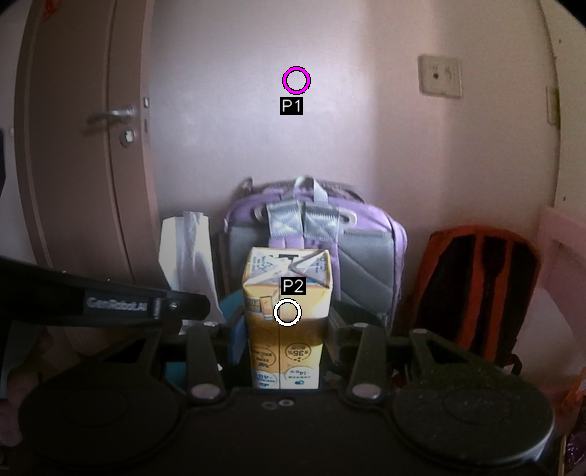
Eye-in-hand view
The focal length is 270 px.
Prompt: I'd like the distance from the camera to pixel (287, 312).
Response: 11.3 cm

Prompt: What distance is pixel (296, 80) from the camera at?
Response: 50.6 cm

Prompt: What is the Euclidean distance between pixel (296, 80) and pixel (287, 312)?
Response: 55.3 cm

